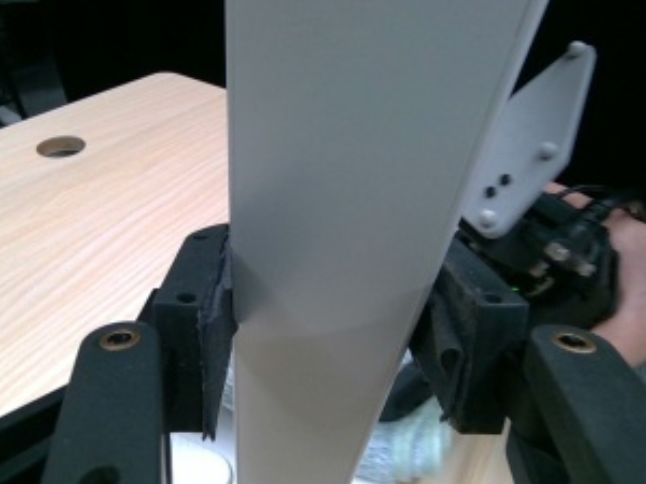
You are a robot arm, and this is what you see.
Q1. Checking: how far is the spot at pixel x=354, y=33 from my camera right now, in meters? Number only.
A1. 0.061

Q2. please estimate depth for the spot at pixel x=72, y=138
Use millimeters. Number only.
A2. 488

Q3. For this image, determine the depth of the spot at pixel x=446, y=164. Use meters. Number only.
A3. 0.071

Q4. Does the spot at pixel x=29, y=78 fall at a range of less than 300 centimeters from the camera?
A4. yes

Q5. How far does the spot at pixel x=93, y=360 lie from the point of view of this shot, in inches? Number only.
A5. 2.4

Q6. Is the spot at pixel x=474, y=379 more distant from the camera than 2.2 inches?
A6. yes

